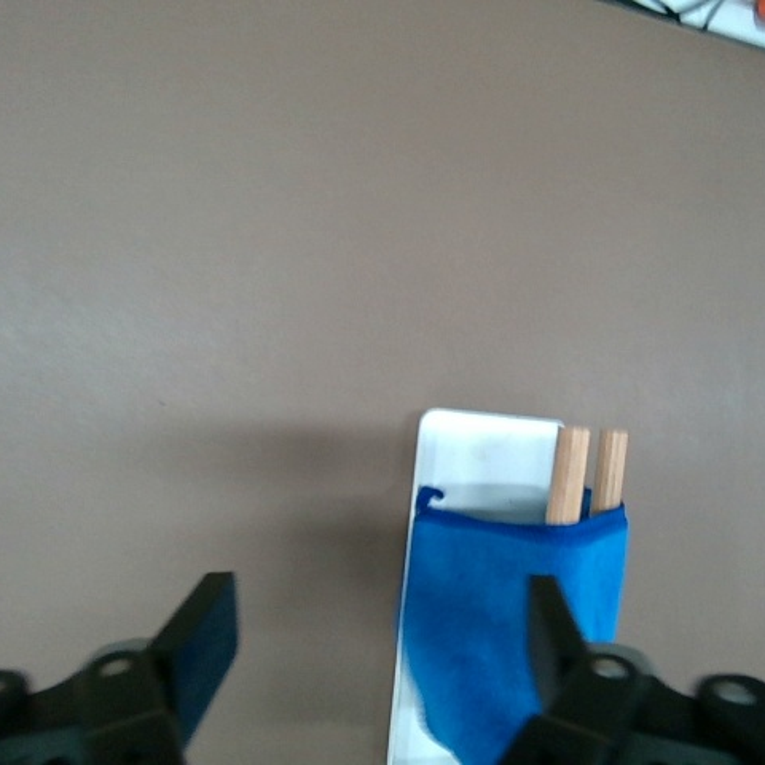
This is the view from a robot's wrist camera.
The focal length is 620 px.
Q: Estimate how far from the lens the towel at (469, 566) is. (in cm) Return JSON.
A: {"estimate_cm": 33.1}
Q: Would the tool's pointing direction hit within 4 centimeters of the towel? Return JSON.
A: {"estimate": false}
